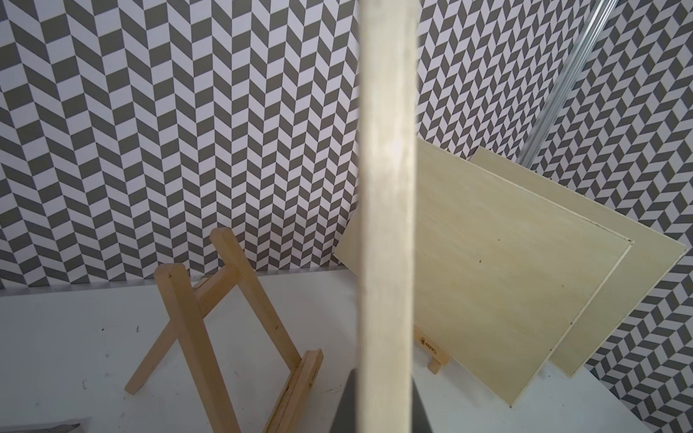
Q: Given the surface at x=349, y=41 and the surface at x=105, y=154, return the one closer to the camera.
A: the surface at x=105, y=154
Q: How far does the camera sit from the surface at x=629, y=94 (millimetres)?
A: 658 millimeters
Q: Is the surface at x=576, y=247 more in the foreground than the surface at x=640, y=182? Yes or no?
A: yes
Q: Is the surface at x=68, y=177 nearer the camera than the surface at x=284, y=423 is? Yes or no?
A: no
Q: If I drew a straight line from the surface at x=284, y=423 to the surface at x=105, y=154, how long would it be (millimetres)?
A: 460 millimeters
